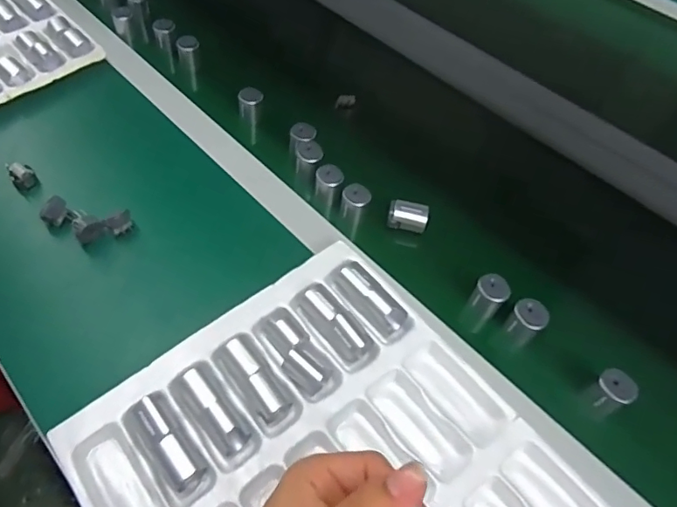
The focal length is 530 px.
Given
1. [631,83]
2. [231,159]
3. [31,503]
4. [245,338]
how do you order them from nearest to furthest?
[245,338] → [231,159] → [31,503] → [631,83]

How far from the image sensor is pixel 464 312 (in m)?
0.571

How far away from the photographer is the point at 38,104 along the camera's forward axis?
0.600m

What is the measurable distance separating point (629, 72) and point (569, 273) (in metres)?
1.761

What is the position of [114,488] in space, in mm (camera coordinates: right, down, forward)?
(-179, 186, 411)

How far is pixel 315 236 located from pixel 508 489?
0.280m

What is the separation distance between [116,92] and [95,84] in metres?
0.033

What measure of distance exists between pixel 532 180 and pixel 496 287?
0.259 meters

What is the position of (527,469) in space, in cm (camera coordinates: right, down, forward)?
(15.1, 17.5, 46.0)

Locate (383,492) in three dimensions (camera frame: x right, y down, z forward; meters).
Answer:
(0.020, 0.111, 0.255)

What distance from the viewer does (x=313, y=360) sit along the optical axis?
456 millimetres

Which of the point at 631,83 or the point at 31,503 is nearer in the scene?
the point at 31,503

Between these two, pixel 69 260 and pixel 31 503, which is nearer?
pixel 69 260

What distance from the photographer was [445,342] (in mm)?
503

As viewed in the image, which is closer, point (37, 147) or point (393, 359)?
point (393, 359)

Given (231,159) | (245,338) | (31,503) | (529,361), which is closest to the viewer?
(245,338)

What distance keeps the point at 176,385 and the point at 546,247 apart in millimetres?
482

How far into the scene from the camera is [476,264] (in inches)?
25.40

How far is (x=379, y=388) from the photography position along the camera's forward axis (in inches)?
18.85

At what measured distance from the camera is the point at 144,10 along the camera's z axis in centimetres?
73.7

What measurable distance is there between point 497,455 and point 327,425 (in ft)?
0.447

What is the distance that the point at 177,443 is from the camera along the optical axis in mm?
410

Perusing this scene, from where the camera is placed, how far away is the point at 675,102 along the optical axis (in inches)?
79.64
